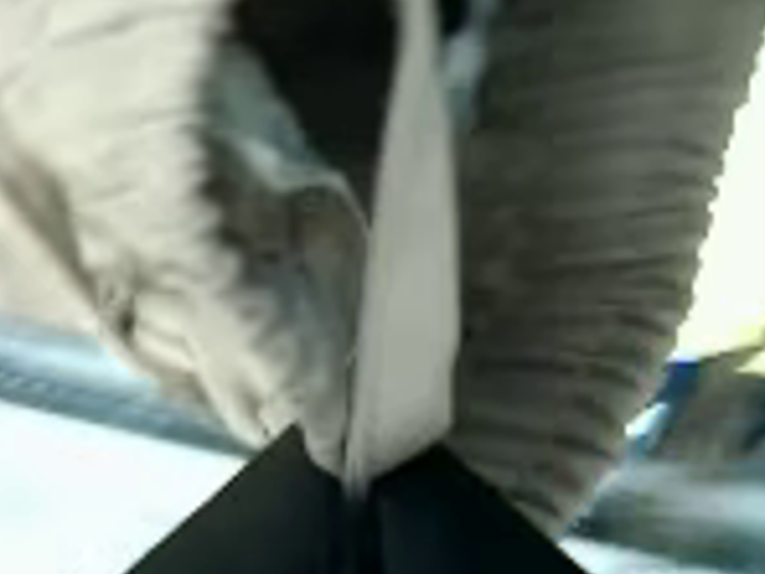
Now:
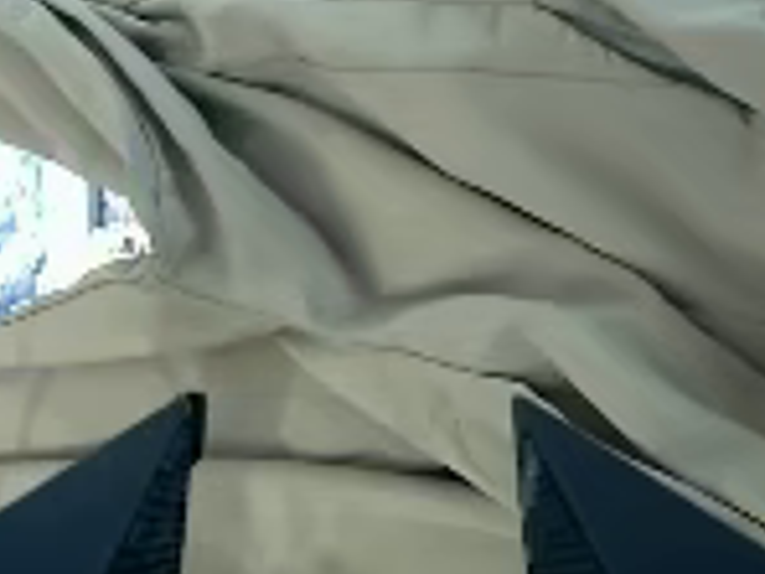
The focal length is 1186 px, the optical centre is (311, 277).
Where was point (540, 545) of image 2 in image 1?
on the gripper
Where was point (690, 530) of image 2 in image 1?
on the gripper
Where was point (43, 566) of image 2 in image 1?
on the gripper
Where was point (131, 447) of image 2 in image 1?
on the gripper
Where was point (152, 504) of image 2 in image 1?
on the gripper
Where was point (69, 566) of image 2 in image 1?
on the gripper
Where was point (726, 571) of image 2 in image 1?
on the gripper
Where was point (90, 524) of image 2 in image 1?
on the gripper
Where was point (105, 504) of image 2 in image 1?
on the gripper
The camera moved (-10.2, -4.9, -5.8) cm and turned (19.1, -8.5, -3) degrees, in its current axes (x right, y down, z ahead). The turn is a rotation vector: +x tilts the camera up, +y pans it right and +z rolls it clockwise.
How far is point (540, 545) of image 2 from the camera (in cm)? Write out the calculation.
Match in image 1: it moves with the camera, so can't triangulate
Estimated depth ≈ 15.1 cm
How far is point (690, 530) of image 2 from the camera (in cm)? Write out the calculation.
Match in image 1: it moves with the camera, so can't triangulate
Estimated depth ≈ 12.3 cm
